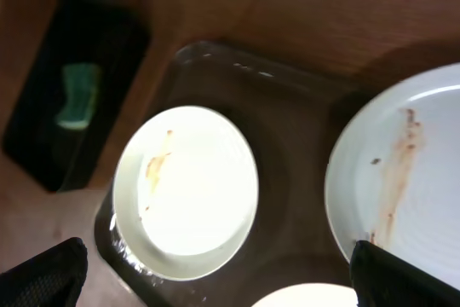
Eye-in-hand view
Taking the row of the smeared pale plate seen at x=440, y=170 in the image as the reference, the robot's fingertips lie below it.
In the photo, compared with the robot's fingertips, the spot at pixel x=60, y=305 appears lower.
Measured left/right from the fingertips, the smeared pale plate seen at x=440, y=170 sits 6.7 in right.
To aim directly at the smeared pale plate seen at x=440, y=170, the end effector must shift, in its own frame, down.
